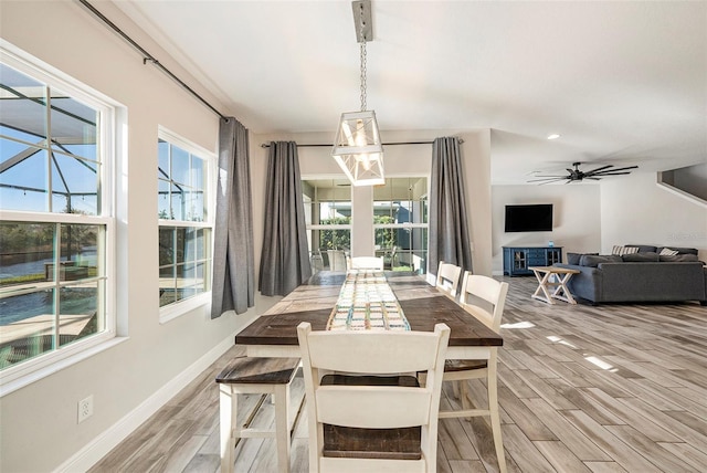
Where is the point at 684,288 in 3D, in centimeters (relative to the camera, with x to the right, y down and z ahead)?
(513, 81, 490)

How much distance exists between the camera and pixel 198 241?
2.98m

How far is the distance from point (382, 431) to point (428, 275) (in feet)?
9.91

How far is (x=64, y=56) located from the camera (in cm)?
151

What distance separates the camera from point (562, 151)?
203 inches

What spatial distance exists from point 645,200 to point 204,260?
929 cm

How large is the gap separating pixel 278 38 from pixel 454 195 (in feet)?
8.54

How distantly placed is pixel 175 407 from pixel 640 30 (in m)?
3.99

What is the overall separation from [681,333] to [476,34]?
4.11 m

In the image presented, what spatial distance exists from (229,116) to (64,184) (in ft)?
6.19

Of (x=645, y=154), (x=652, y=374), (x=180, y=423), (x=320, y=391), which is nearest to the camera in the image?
(x=320, y=391)

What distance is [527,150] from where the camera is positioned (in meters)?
5.09

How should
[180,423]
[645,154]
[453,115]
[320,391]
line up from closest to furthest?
[320,391]
[180,423]
[453,115]
[645,154]

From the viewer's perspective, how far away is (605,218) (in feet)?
27.3

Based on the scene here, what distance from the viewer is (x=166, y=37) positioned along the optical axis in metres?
2.11

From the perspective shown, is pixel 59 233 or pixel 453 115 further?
pixel 453 115

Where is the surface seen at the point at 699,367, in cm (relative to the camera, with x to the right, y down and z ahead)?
(294, 111, 268)

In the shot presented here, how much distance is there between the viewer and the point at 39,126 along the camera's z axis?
150 centimetres

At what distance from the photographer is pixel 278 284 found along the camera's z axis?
3.93m

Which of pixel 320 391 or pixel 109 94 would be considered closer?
pixel 320 391

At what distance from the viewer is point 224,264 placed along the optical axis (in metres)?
3.02

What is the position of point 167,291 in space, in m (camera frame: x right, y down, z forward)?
(-1.45, 0.43, 2.46)
